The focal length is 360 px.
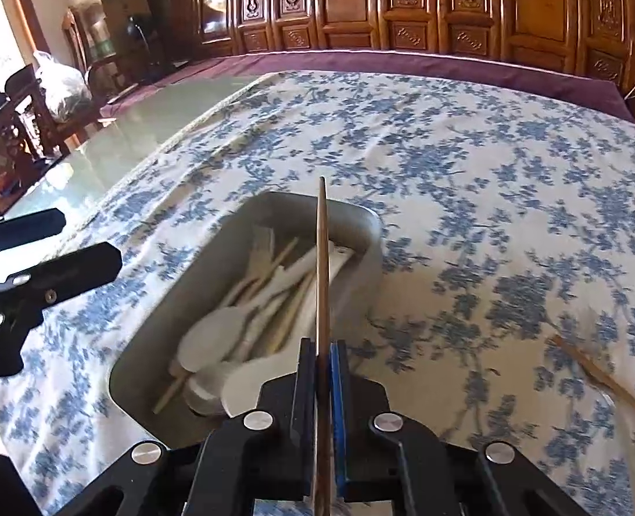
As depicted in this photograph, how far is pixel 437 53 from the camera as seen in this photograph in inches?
41.52

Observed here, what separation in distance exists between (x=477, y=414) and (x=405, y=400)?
0.049 metres

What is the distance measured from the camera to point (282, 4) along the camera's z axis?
1.231 meters

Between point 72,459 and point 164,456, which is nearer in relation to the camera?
point 164,456

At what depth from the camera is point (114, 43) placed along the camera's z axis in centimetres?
138.2

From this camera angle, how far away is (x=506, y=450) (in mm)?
65

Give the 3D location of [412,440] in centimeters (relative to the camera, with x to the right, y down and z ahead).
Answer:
(2.1, 4.1, 7.1)

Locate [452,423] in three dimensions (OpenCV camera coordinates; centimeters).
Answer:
(8.4, 10.3, 19.5)

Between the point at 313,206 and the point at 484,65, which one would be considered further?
the point at 484,65

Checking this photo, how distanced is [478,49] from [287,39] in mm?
783

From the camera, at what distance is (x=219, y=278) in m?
0.285

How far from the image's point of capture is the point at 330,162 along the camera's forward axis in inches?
16.20

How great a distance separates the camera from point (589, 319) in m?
0.217

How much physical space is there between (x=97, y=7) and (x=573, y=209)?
211.8 centimetres

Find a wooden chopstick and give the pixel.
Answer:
(323,255)

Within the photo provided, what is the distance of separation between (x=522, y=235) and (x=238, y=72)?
4.028 feet

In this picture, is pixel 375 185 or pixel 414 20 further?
pixel 414 20

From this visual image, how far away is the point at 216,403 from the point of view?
0.206m
